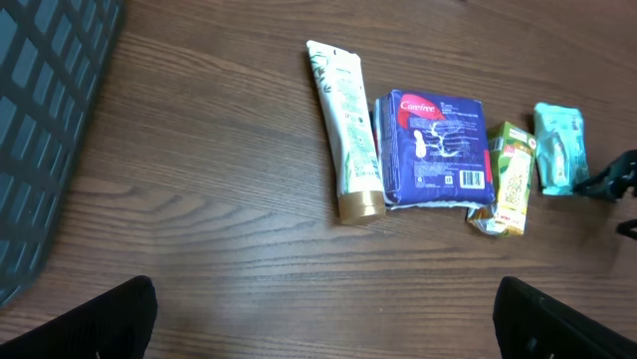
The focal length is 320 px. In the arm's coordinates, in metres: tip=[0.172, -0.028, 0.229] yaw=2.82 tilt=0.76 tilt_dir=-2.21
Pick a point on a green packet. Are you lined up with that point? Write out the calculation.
Green packet: at (499, 218)
Going straight down, the gripper lands at: (248, 272)
Gap right in the image: about 0.275 m
Gap up in the image: about 0.061 m
Image right, in the arm's axes = (cos(yaw), sin(yaw)) = (cos(2.82), sin(2.82)) = (-0.949, 0.316)
Image up, in the arm's axes = (-sin(yaw), cos(yaw)) = (-0.316, -0.949)
Move = gap right * image right + gap up * image up = 0.275 * (-0.949, 0.316) + 0.061 * (-0.316, -0.949) = (-0.280, 0.029) m
Goal = tip + move = (0.172, -0.028) + (-0.280, 0.029) = (-0.108, 0.001) m
Length of the move = sqrt((-0.280)^2 + 0.029^2) = 0.281 m
Lined up (within 0.02 m)? 0.281 >= 0.02, so no
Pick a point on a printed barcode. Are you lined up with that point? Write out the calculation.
Printed barcode: at (472, 178)
Going straight down, the gripper lands at: (248, 272)
Gap right in the image: about 0.227 m
Gap up in the image: about 0.101 m
Image right, in the arm's axes = (cos(yaw), sin(yaw)) = (cos(2.82), sin(2.82)) = (-0.949, 0.316)
Image up, in the arm's axes = (-sin(yaw), cos(yaw)) = (-0.316, -0.949)
Move = gap right * image right + gap up * image up = 0.227 * (-0.949, 0.316) + 0.101 * (-0.316, -0.949) = (-0.247, -0.024) m
Goal = tip + move = (0.172, -0.028) + (-0.247, -0.024) = (-0.075, -0.052) m
Length of the move = sqrt((-0.247)^2 + (-0.024)^2) = 0.248 m
Lined up (within 0.02 m)? 0.248 >= 0.02, so no
